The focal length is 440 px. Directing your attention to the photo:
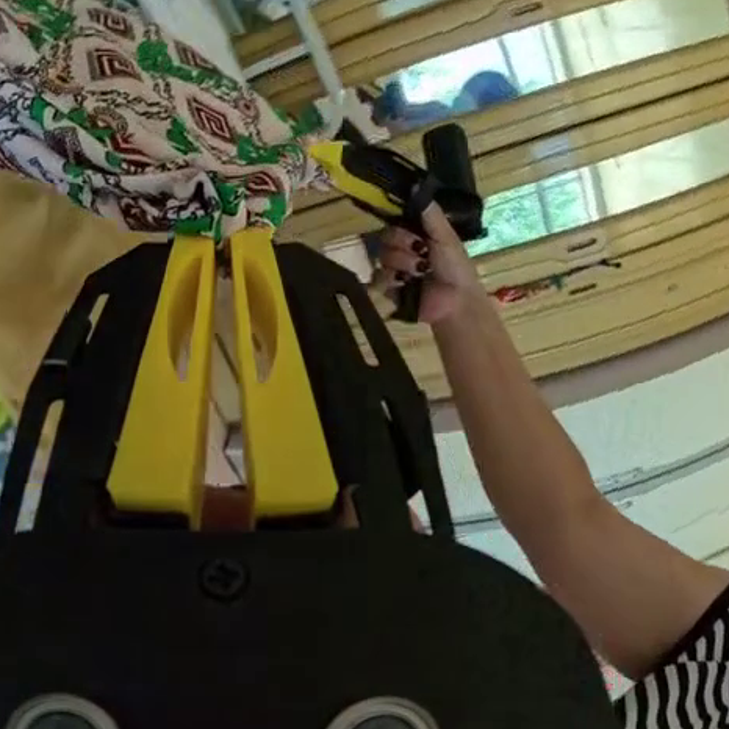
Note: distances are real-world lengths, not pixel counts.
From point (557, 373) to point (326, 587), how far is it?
1.354 meters

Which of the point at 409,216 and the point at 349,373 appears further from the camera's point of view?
the point at 409,216

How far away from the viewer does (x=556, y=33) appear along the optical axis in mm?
789

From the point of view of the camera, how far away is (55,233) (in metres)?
0.226

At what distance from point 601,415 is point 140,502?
1.455m

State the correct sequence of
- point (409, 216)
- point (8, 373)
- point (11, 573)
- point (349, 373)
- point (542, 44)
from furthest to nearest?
point (542, 44)
point (409, 216)
point (8, 373)
point (349, 373)
point (11, 573)

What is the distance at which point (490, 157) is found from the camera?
0.921 meters

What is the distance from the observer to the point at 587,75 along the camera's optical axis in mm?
843

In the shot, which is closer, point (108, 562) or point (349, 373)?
point (108, 562)

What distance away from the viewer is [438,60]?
0.809 metres

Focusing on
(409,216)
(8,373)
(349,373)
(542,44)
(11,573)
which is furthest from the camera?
(542,44)

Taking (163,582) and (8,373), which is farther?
(8,373)

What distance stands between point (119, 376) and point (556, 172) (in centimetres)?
111.4

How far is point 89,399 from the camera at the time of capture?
2.66 inches

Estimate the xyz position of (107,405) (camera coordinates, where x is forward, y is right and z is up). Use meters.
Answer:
(0.068, -0.043, -0.009)

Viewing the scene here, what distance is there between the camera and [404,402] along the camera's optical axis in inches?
3.45

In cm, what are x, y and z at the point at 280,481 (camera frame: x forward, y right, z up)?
(7.0, -1.2, -1.9)

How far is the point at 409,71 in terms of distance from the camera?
0.821 metres

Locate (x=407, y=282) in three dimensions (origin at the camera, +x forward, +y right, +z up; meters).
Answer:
(0.351, 0.035, 0.063)

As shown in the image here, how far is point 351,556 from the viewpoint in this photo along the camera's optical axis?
0.060 meters

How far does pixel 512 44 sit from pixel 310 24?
461 mm

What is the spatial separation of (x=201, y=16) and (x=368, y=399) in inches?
24.19

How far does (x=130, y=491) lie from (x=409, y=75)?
39.67 inches
